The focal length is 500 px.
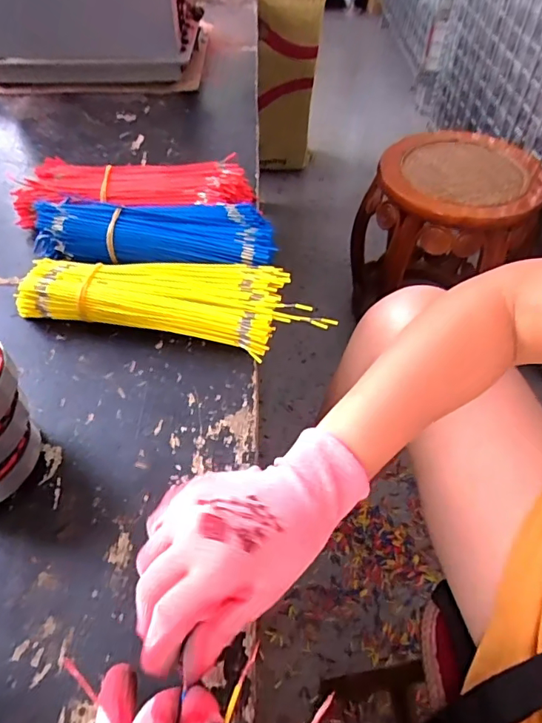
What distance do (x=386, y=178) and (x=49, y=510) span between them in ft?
2.715

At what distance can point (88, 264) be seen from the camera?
1.564 feet

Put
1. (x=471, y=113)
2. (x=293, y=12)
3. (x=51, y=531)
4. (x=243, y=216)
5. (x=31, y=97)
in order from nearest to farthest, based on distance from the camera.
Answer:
1. (x=51, y=531)
2. (x=243, y=216)
3. (x=31, y=97)
4. (x=293, y=12)
5. (x=471, y=113)

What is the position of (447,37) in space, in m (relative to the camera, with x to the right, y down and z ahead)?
(0.532, -0.979, 1.499)

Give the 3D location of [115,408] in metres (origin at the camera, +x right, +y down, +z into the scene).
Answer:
(-0.134, 0.040, 0.423)

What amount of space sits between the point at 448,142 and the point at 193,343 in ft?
2.757

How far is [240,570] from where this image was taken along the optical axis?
0.252 meters

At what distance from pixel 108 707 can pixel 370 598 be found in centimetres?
69.2

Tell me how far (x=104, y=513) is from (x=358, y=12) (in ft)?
8.565

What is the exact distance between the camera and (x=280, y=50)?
1.220m

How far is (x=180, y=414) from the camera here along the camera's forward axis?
417 mm

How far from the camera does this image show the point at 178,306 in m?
0.446

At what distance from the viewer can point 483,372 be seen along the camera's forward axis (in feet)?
1.158

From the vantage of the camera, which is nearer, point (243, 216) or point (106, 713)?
point (106, 713)

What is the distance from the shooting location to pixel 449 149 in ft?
3.329

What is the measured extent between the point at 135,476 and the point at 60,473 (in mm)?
60

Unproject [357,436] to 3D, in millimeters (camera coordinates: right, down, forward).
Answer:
(54, 47, 314)

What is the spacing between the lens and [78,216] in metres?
0.502

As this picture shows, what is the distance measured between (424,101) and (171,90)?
1393 millimetres

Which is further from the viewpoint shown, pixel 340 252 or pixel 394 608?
pixel 340 252

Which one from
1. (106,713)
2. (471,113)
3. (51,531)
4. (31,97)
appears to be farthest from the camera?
(471,113)

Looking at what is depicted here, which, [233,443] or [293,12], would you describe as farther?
[293,12]

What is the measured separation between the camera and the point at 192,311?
17.51 inches
